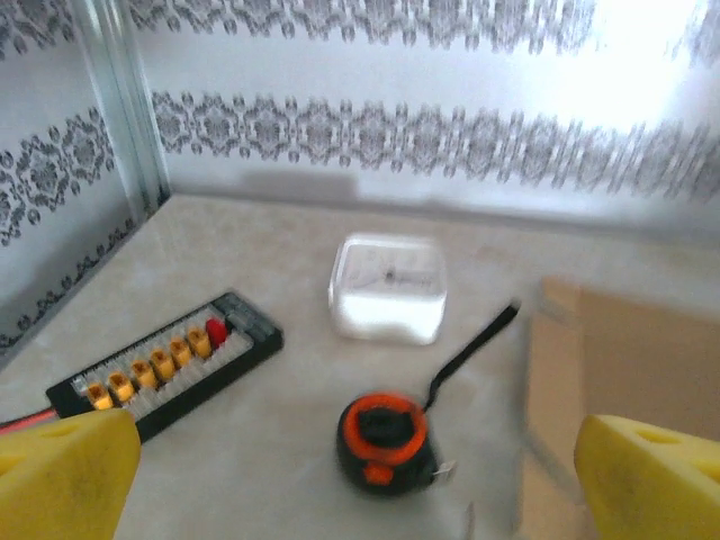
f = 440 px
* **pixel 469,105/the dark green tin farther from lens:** no dark green tin visible
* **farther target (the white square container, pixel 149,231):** pixel 149,231
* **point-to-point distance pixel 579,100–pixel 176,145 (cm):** 44.6
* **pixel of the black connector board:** 170,360
